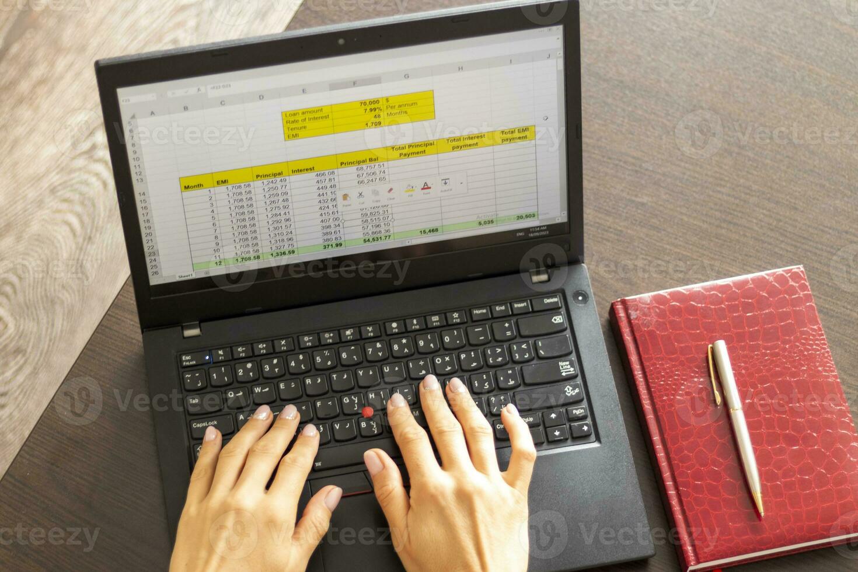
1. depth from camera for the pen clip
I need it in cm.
That's 89.6 centimeters.
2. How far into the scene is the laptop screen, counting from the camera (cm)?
Maybe 86.9 centimeters.
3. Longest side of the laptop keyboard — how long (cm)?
Approximately 28.2 centimeters.
